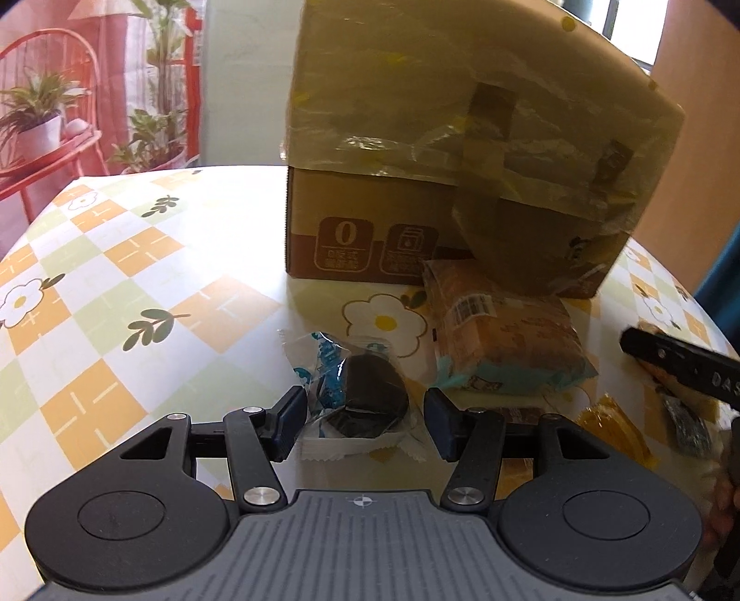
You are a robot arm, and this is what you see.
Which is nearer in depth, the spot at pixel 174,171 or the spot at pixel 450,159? I'd say the spot at pixel 450,159.
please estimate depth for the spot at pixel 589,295 I'd say 28.6 cm.
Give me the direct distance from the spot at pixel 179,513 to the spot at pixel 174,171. I'd say 42.7 cm.
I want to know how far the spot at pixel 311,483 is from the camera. 14.0 cm from the camera.
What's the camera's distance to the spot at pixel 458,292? I'd estimate 19.6 cm.
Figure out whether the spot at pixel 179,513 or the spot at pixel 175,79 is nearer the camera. The spot at pixel 179,513, it seems.
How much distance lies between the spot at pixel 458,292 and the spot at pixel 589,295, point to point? Straight line: 19.0 cm.
